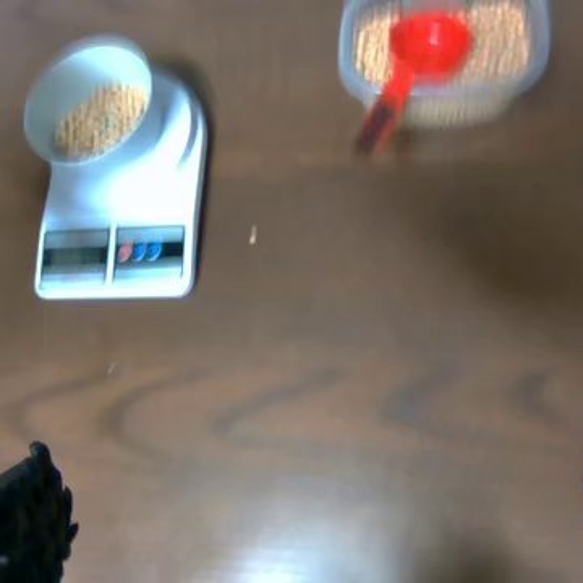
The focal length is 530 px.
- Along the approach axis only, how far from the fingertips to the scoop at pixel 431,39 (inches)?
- Estimated 15.5 inches.
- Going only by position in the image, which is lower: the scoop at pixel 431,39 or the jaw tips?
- The jaw tips are lower in the image.
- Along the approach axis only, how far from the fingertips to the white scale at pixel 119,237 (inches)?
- Estimated 14.8 inches.
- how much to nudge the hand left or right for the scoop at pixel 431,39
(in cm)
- Just about 9.8 centimetres right.
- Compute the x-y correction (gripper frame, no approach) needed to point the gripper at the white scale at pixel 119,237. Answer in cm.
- It's 17.1 centimetres left and 8.3 centimetres down.
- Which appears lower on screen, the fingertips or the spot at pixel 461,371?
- The fingertips are lower in the image.
